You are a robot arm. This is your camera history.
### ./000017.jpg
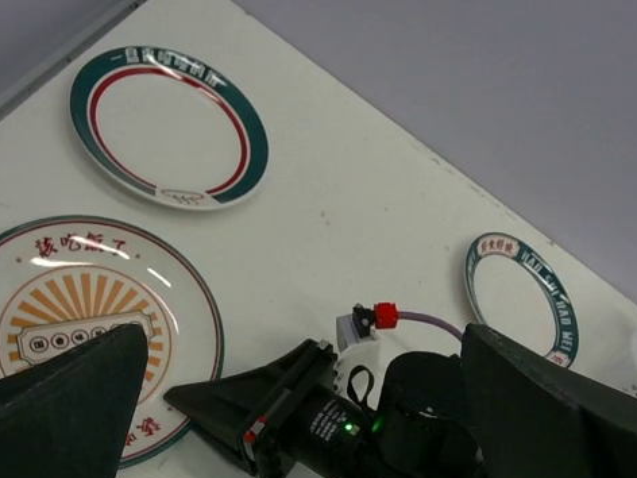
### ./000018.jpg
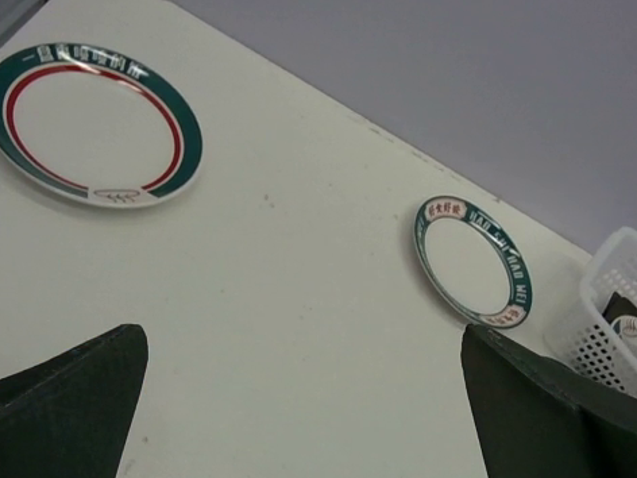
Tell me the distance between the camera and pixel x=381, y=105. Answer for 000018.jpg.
Relative to the camera, pixel x=381, y=105 sits at a depth of 74.5 cm.
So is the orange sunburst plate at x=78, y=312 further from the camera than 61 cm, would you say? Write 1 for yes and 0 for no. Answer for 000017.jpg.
0
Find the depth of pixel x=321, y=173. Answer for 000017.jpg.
In camera coordinates, pixel x=321, y=173 has a depth of 62.2 cm.
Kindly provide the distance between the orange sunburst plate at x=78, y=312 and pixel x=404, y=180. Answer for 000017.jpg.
The Euclidean distance from the orange sunburst plate at x=78, y=312 to pixel x=404, y=180 measures 43.4 cm.
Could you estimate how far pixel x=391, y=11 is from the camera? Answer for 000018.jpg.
The scene depth at pixel x=391, y=11 is 64.9 cm.
